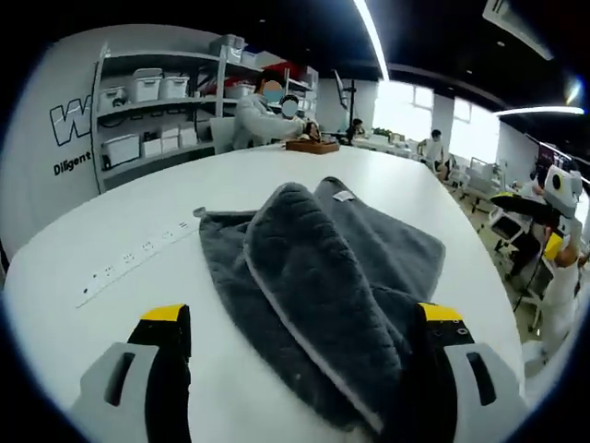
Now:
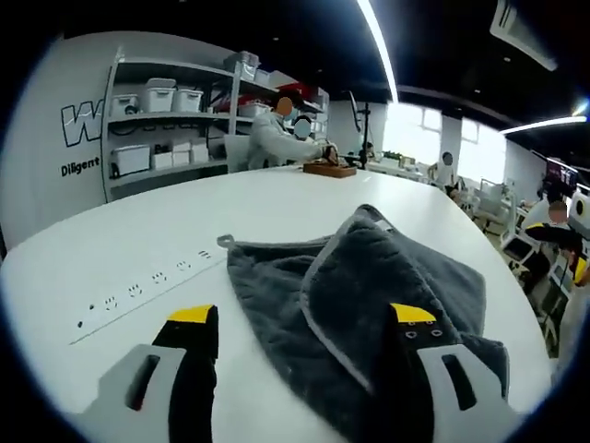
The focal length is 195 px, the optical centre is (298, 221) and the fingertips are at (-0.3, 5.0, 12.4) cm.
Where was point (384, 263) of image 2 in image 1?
[305, 219]
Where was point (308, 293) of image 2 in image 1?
[248, 243]
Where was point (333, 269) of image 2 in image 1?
[266, 224]
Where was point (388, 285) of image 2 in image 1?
[308, 237]
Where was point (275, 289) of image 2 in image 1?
[234, 246]
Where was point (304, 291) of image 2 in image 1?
[246, 241]
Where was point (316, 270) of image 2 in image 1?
[254, 225]
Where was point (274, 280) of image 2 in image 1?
[236, 240]
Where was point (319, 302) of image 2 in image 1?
[257, 251]
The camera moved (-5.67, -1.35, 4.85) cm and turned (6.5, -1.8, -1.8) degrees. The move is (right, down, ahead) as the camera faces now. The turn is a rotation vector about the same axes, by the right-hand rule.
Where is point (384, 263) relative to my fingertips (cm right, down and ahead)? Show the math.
In image 1: (305, 219)
Lens distortion: too large to triangulate
Depth ~ 14.4 cm
Right of the camera ~ 6.9 cm
Down from the camera ~ 3.4 cm
Offset = (right, down, depth) - fingertips = (6.9, 3.4, 14.4) - (-0.3, 5.0, 12.4) = (7.2, -1.6, 2.0) cm
Between the fingers? no
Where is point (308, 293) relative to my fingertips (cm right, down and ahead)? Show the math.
In image 1: (248, 243)
Lens distortion: small
With the camera's turn undone = (248, 243) rotated by (-6.5, 1.8, 1.8) degrees = (253, 264)
Parallax in x = 253 - 308 = -55 px
Pixels from centre = 253 - 298 = -45 px
Depth = (focal length * move right - pixels from centre * move ahead) / parallax = (195 * (-5.67) - (-45) * 4.85) / (-55) = (-1105.65 - (-218.25)) / (-55) = -887.4 / (-55) = 16.1 cm
Right of the camera ~ 0.8 cm
Down from the camera ~ 6.2 cm
Offset = (right, down, depth) - fingertips = (0.8, 6.2, 16.1) - (-0.3, 5.0, 12.4) = (1.1, 1.2, 3.7) cm
Between the fingers? no
